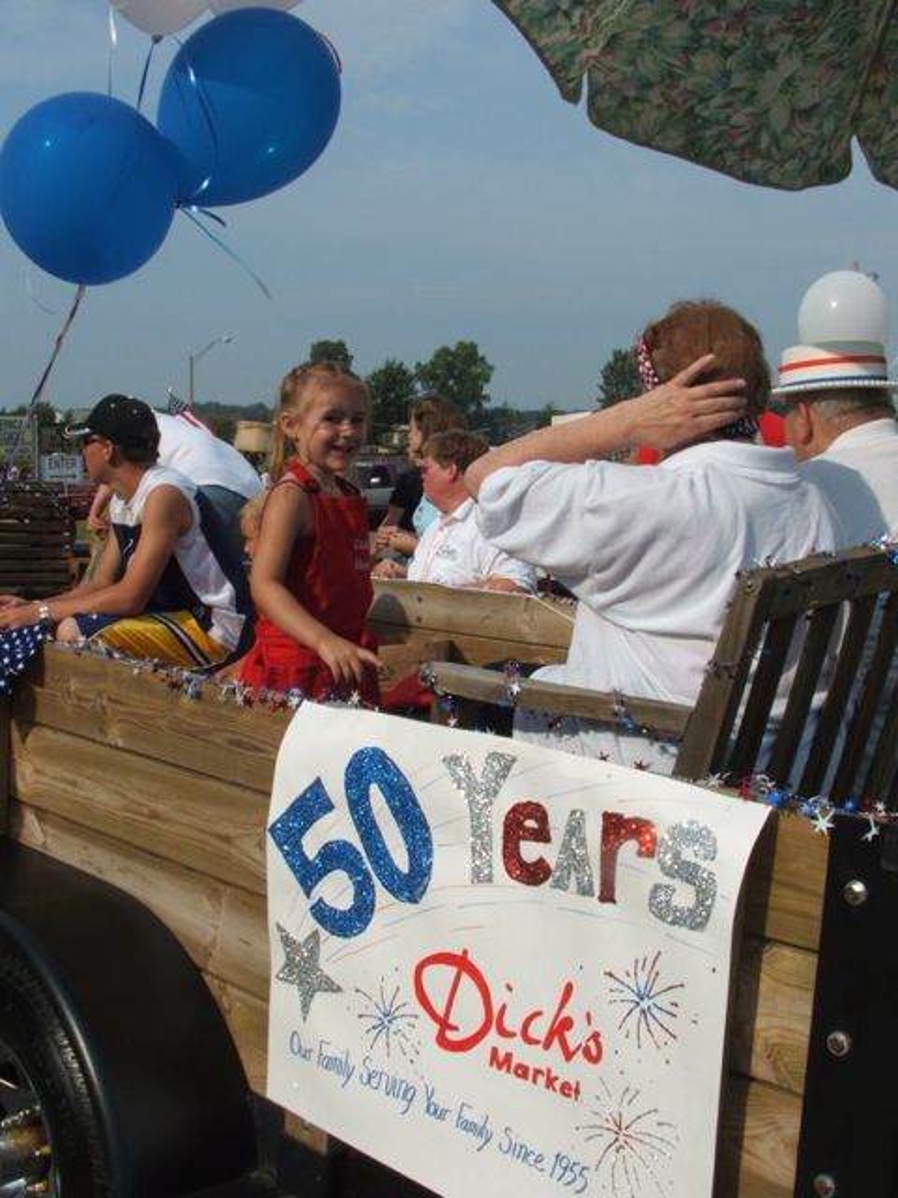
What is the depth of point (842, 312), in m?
3.00
